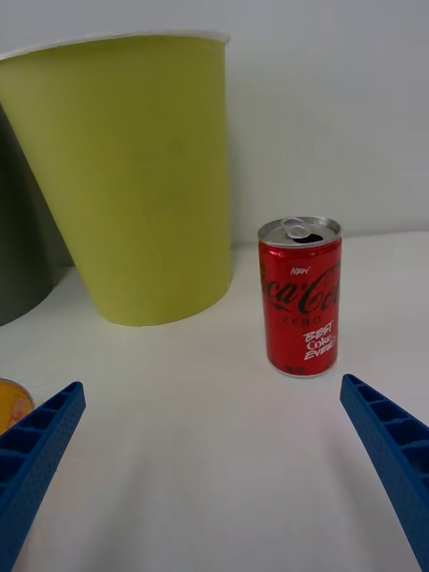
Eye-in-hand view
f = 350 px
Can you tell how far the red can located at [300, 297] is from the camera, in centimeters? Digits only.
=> 21.7
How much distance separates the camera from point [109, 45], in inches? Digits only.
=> 8.7
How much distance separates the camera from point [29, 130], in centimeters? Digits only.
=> 26.2
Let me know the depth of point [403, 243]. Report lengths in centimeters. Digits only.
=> 43.2
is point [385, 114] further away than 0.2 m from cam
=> yes
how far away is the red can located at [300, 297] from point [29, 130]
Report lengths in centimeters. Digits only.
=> 23.3
